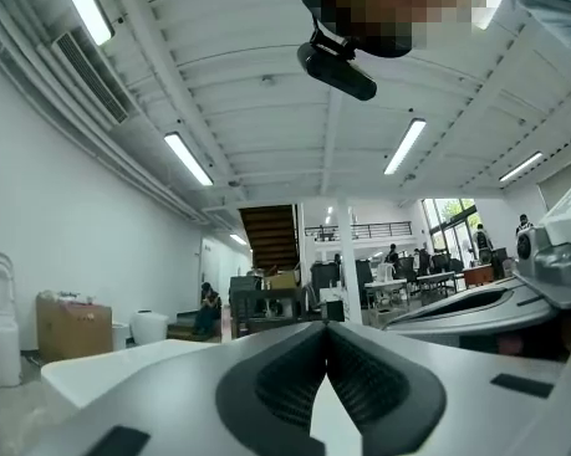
Looking through the camera, the spot at (x=286, y=319) is about 9.9 ft away.
For the spot at (x=322, y=113) versus the spot at (x=474, y=158), the deeper object is the spot at (x=474, y=158).
The picture puts the spot at (x=336, y=265) at a depth of 11.6 ft.
Depth-wise, of the spot at (x=283, y=72) and the spot at (x=244, y=124), the nearer is the spot at (x=283, y=72).
A straight line from the spot at (x=244, y=124) to the spot at (x=286, y=319) would be 9.9 ft long.
The distance between the lens and the spot at (x=457, y=122) is 5.7 ft.
